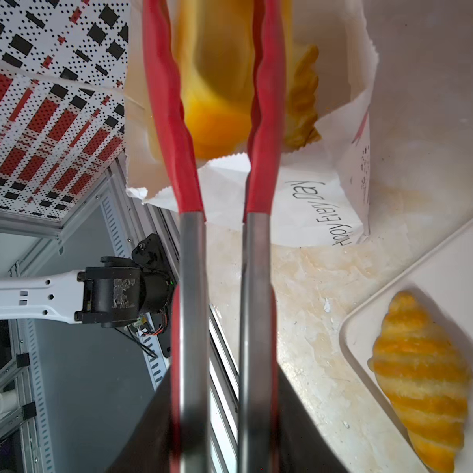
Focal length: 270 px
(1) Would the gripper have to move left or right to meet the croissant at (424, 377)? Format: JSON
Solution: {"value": "right"}
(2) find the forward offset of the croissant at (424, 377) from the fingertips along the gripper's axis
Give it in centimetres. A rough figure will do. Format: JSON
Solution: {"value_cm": 10}
